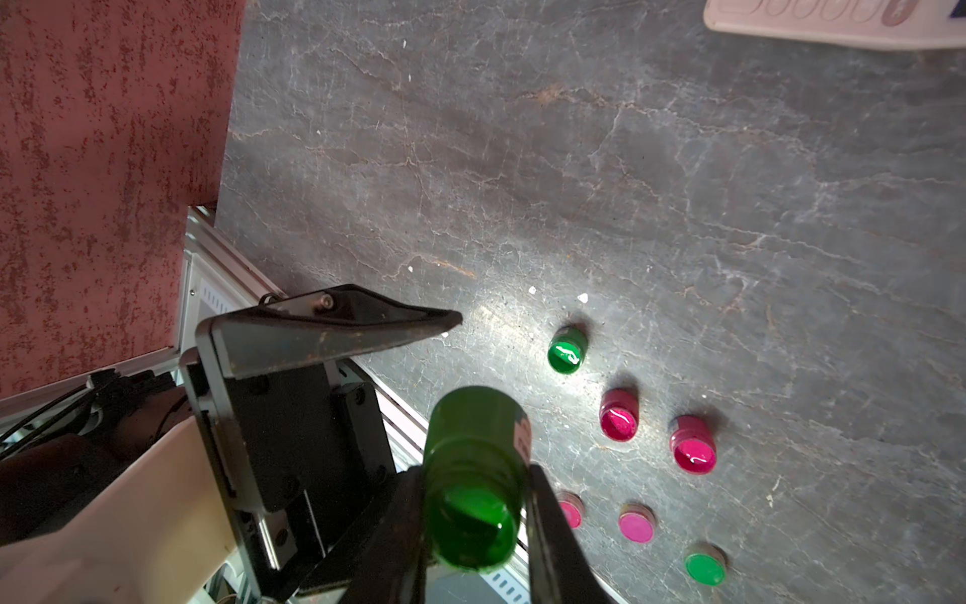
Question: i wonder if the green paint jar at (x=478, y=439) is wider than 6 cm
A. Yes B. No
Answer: B

